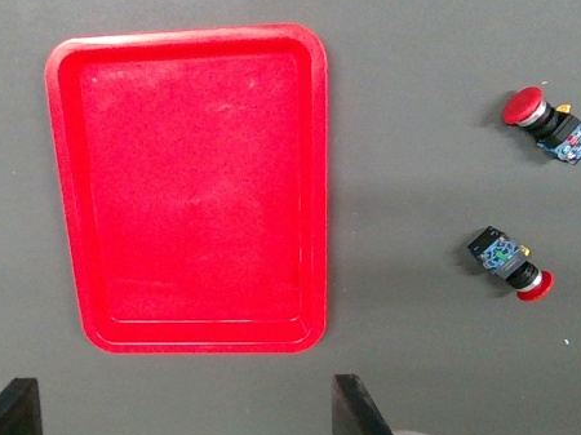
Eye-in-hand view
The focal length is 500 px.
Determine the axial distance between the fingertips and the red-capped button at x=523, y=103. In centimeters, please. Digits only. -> 30.4
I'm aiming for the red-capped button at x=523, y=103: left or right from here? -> right
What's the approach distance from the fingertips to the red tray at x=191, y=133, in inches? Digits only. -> 13.9
